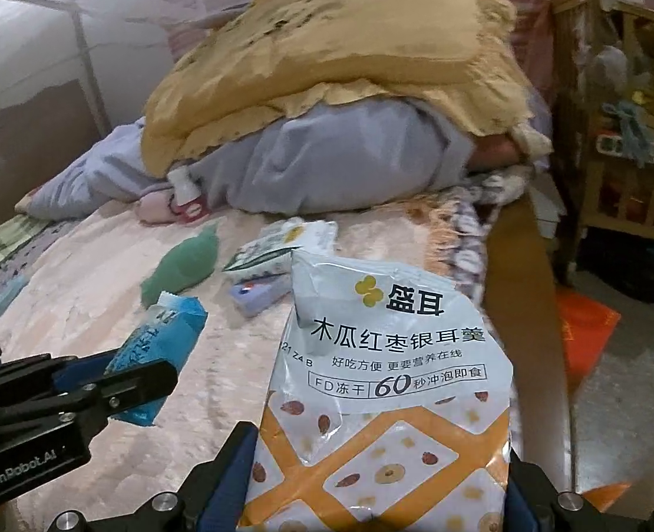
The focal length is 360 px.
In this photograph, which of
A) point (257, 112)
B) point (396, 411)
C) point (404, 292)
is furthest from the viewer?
point (257, 112)

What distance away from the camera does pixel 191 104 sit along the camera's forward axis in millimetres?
541

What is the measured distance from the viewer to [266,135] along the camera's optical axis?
0.486 metres

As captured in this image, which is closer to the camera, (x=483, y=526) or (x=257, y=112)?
(x=483, y=526)

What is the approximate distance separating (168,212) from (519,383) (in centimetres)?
64.8

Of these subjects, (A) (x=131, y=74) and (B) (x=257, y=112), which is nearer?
(B) (x=257, y=112)

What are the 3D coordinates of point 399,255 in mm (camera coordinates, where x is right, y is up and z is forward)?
(69, 11, 348)

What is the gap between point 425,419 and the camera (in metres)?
0.095

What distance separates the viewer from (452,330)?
0.411 feet

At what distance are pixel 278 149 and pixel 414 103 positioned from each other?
16.6cm

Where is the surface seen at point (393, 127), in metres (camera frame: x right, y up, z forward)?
(0.071, 0.160, 0.388)

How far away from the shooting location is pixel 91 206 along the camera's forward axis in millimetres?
947

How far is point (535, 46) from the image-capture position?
1.032 metres

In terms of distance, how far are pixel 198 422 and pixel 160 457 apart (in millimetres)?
42

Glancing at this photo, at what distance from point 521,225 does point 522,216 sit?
0.021m

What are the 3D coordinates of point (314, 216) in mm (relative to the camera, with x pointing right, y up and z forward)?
(-16, 66, 481)

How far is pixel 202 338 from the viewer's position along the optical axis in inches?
13.94

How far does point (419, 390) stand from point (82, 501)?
28.4cm

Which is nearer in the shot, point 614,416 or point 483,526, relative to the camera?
point 483,526

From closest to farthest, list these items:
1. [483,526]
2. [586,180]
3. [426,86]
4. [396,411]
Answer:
[483,526]
[396,411]
[426,86]
[586,180]

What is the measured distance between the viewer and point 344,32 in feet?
1.325

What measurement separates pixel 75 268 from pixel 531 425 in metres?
0.833

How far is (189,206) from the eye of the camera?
0.625 m
